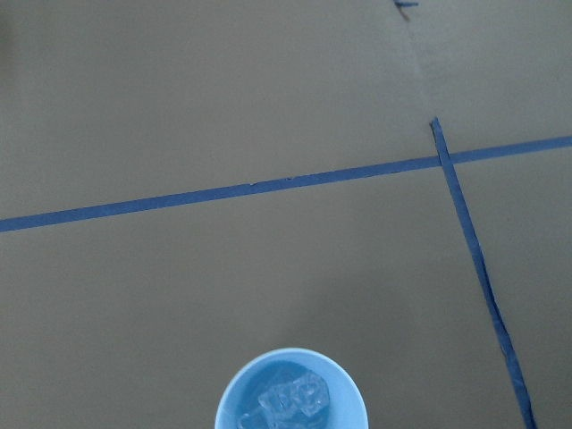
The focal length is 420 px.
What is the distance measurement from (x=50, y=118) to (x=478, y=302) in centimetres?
37.4

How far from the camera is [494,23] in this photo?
40.6 cm

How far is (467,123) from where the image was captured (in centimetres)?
36.8

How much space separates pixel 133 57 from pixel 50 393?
0.905 ft

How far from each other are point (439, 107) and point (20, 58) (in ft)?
1.215

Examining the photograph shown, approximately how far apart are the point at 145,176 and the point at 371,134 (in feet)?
0.630

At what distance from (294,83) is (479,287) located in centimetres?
22.9

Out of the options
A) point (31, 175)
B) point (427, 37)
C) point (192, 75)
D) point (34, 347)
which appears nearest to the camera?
point (34, 347)

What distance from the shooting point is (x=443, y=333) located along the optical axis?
0.310 metres

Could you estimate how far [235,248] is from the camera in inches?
12.59

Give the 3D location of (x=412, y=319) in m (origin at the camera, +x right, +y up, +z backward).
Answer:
(0.094, -0.077, -0.312)

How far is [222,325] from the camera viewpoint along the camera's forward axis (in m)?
0.301

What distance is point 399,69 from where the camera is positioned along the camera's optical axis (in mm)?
382

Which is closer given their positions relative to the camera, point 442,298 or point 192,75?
point 442,298

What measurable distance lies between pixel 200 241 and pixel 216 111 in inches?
4.55

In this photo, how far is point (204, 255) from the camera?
31.7 cm

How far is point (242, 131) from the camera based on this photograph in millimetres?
352

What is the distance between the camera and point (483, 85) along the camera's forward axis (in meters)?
0.382

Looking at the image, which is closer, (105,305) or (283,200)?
(105,305)

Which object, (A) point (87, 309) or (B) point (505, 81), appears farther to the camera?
(B) point (505, 81)

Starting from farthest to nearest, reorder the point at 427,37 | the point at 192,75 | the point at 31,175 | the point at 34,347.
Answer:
the point at 427,37 > the point at 192,75 > the point at 31,175 > the point at 34,347

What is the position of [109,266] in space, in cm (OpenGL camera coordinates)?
(-13.2, -3.7, -31.0)

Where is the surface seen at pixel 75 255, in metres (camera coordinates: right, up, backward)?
(-0.158, -0.029, -0.311)
